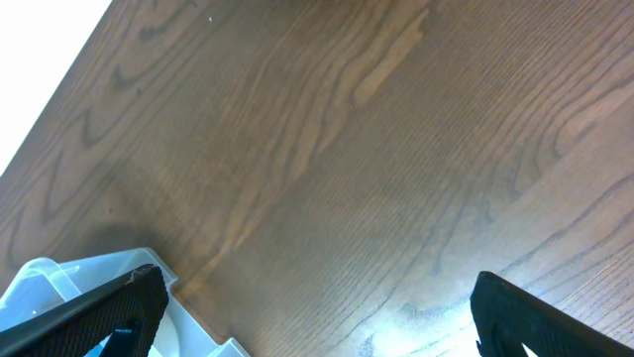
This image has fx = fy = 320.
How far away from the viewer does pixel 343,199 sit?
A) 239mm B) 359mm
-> B
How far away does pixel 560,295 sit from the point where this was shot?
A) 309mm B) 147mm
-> A
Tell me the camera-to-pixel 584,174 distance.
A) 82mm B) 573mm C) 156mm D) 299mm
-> D
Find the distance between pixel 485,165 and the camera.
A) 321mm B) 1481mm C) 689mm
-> A
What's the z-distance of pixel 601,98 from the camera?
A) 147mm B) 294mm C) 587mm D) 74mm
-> B
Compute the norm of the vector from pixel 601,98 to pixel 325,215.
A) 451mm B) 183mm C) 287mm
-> C
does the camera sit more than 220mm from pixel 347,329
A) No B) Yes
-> B
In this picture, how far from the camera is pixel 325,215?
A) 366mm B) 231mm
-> A
